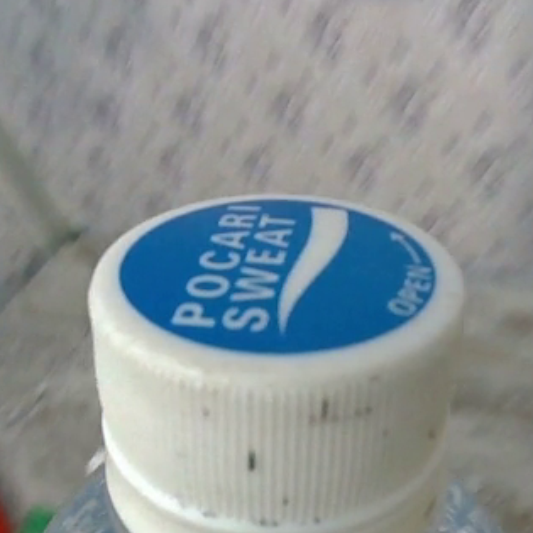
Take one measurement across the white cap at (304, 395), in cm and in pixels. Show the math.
Physical size ≈ 3.7 cm
Edge pixels: (100, 395), (450, 395)
Apparent size = 450 − 100 = 350 px
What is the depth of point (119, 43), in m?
0.63
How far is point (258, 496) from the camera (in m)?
0.06
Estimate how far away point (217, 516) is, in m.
0.07
